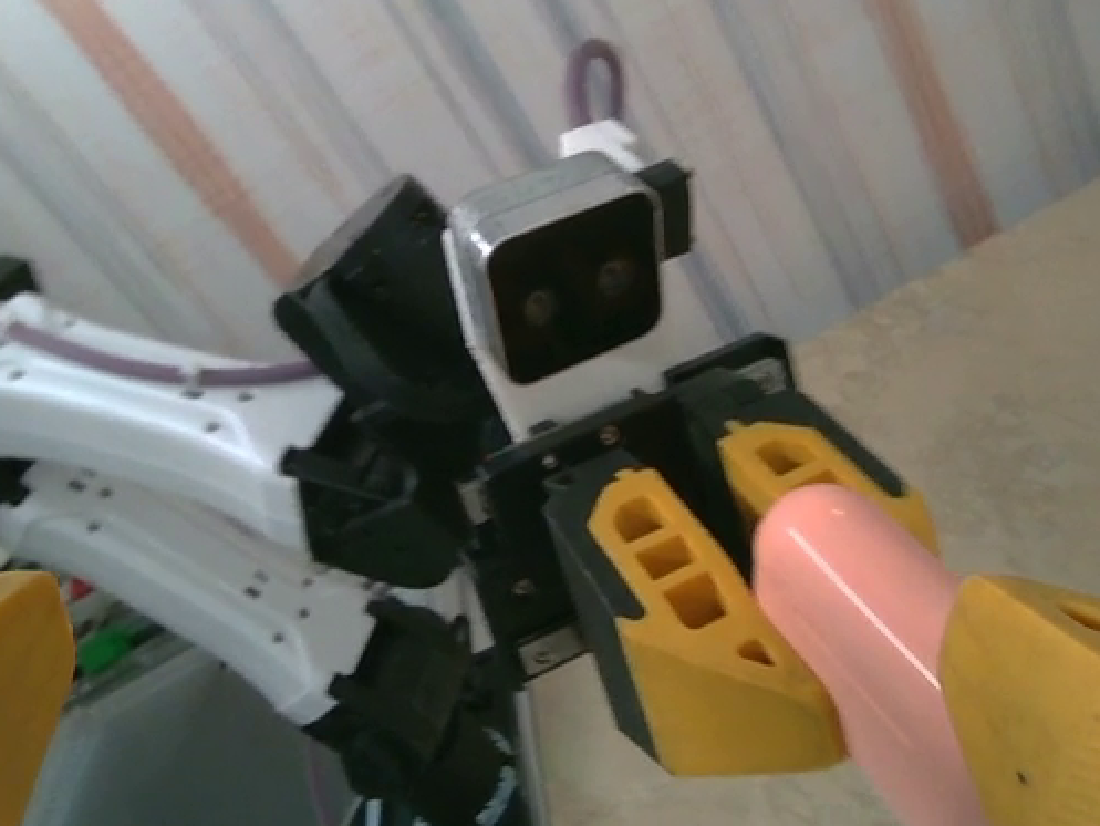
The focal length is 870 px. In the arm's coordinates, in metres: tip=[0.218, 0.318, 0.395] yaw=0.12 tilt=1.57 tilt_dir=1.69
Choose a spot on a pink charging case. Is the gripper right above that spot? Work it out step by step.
Pink charging case: at (868, 638)
Going straight down, the gripper lands: below the image
Gap right in the image ≈ 0.032 m
Gap up in the image ≈ 0.024 m
Image right, in the arm's axes = (cos(yaw), sin(yaw)) = (cos(0.12), sin(0.12)) = (0.993, 0.120)
Image up, in the arm's axes = (-sin(yaw), cos(yaw)) = (-0.120, 0.993)
Move = gap right × image right + gap up × image up = 0.032 × (0.993, 0.120) + 0.024 × (-0.120, 0.993) = (0.029, 0.028) m
New position = tip + move = (0.218, 0.318) + (0.029, 0.028) = (0.247, 0.346) m
Length of the move = √(0.029² + 0.028²) = 0.040 m
Lined up (within 0.02 m)? 0.040 ≥ 0.02, so no
